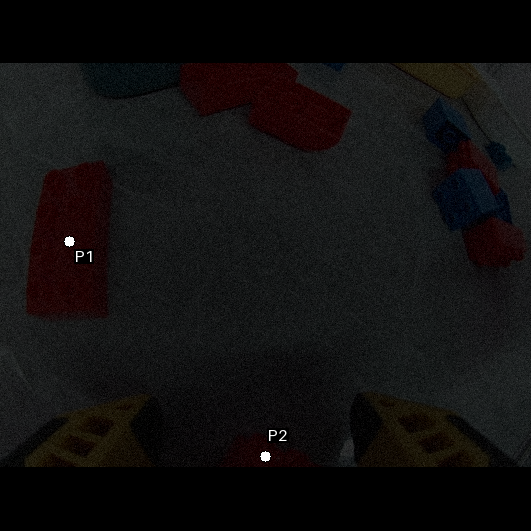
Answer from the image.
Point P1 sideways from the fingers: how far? 2.8 inches left.
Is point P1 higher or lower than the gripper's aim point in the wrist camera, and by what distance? 2.2 inches up.
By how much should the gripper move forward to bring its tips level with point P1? About 0.9 inches.
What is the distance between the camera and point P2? About 2.8 inches.
